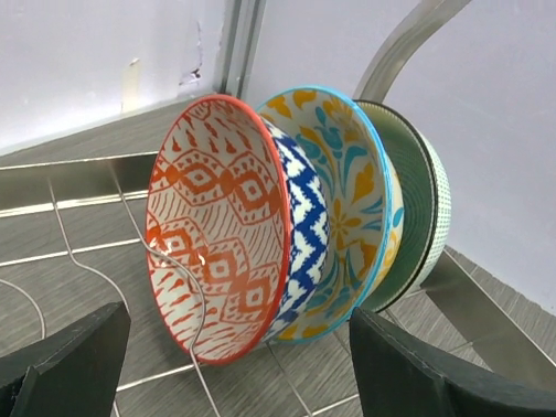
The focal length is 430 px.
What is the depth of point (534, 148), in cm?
35.5
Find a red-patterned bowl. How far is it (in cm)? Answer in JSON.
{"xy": [217, 210], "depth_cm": 24.0}
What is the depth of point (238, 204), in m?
0.234
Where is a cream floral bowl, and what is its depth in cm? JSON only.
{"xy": [325, 121], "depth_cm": 20.9}
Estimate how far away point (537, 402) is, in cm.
6.9
